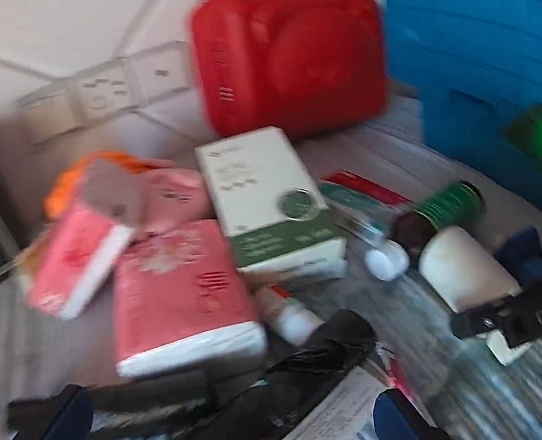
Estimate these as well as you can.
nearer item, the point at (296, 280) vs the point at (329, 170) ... the point at (296, 280)
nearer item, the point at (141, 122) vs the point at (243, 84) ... the point at (243, 84)
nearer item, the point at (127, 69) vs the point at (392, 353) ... the point at (392, 353)
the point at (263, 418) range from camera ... 149 mm
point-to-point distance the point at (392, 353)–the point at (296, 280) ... 85 mm
